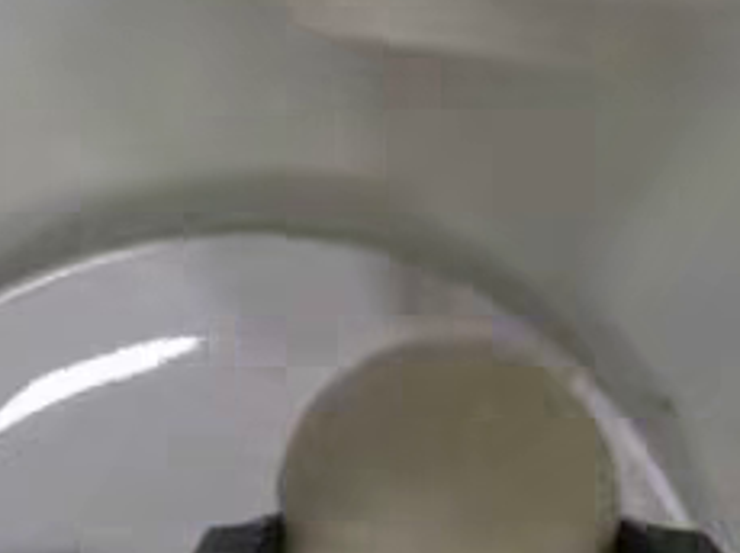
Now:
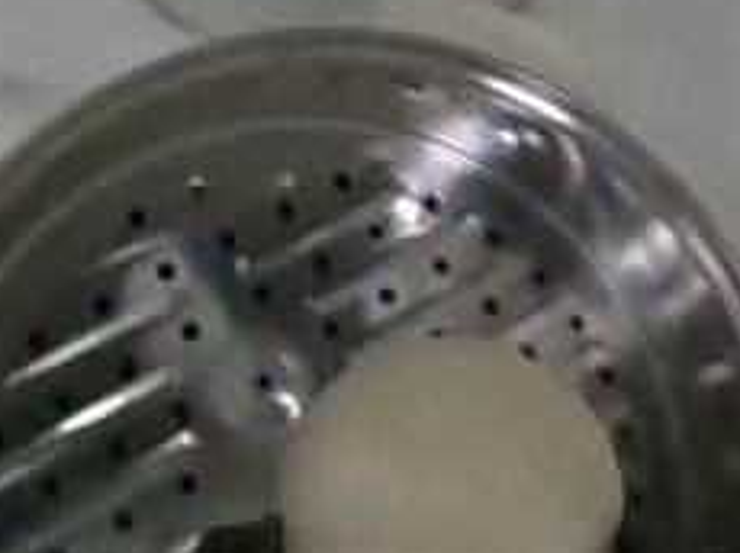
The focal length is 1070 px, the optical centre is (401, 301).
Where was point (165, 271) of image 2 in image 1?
out of view
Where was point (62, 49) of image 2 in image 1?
out of view
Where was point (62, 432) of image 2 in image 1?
out of view
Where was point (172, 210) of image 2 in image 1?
out of view
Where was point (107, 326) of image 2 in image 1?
out of view
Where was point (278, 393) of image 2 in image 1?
out of view
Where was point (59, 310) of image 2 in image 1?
out of view
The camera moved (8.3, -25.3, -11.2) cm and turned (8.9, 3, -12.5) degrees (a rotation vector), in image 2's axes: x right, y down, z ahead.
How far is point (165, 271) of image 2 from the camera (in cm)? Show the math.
Match in image 1: out of view, so can't triangulate
Estimated depth: about 37.6 cm
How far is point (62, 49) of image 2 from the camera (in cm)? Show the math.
Match in image 1: out of view, so can't triangulate
Estimated depth: about 53.5 cm
